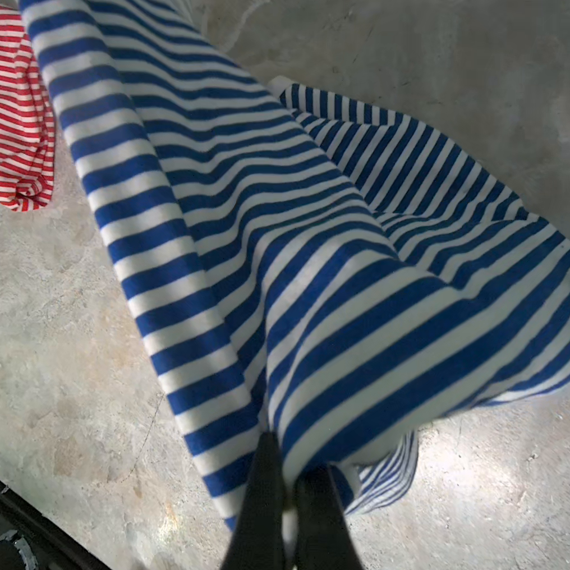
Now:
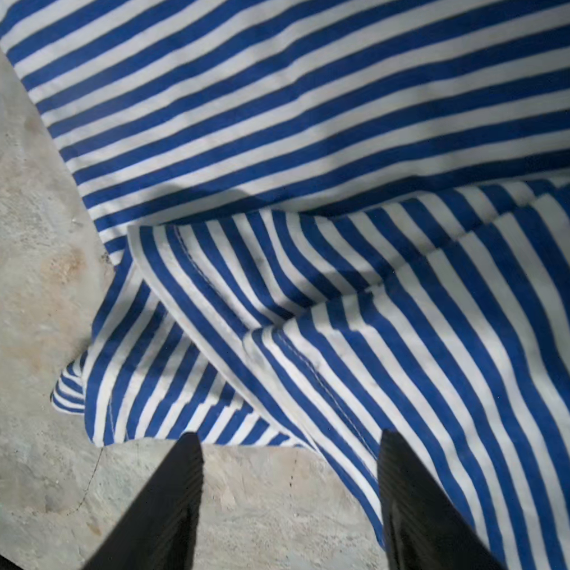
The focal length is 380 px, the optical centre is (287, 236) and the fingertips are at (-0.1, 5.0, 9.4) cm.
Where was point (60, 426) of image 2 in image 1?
[129, 406]
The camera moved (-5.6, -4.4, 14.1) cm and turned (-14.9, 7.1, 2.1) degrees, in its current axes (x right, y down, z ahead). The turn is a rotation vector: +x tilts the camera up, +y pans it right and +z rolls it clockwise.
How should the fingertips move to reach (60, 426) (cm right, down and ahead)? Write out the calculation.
Same point in image 1: (129, 406)
Lens distortion: small
Without the rotation = (129, 406) rotated by (14.9, -7.1, -2.1) degrees = (91, 310)
Disparity in y = 310 - 426 = -116 px
Pixels from centre = 310 - 236 = 74 px
Depth = (focal length * move down - pixels from centre * move ahead) / disparity = (380 * (-4.4) - 74 * 14.1) / (-116) = (-1672 - 1043.4) / (-116) = -2715.4 / (-116) = 23.4 cm
Right of the camera ≈ -14.1 cm
Down from the camera ≈ 11.0 cm
From the fingertips = (right, down, depth) - fingertips = (-14.1, 11.0, 23.4) - (-0.1, 5.0, 9.4) = (-14.0, 6.0, 14.0) cm
Would the fingertips close on that exact spot? no
